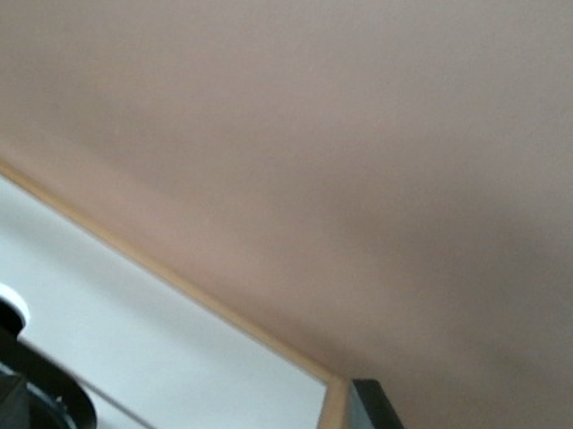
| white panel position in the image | 199,374 |
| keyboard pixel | not in frame |
